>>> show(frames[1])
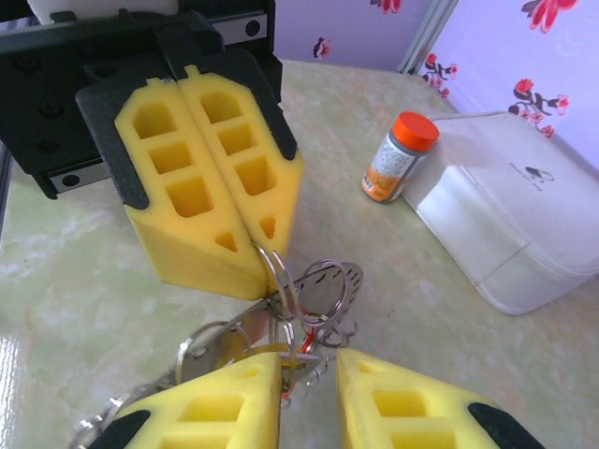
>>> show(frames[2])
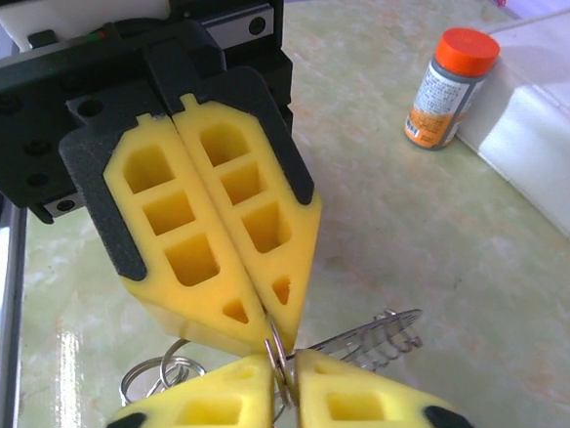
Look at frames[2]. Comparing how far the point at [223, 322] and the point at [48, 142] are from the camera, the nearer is the point at [223, 322].
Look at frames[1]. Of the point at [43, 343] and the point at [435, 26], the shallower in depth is the point at [43, 343].
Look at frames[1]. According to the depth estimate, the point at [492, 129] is 0.501 metres from the camera.
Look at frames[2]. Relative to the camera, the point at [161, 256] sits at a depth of 0.086 metres.
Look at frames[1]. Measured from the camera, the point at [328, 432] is 0.283 metres away.
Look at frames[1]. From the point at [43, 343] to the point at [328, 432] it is 0.224 metres.
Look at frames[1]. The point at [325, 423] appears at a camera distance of 0.286 metres.
